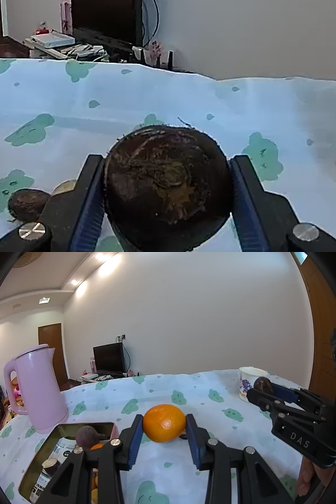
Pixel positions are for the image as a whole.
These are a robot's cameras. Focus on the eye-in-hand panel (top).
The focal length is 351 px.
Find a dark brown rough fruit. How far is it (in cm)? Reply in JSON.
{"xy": [166, 186], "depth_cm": 10.0}
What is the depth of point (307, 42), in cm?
128.0
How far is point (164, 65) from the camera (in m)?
1.65
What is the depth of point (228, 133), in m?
0.38
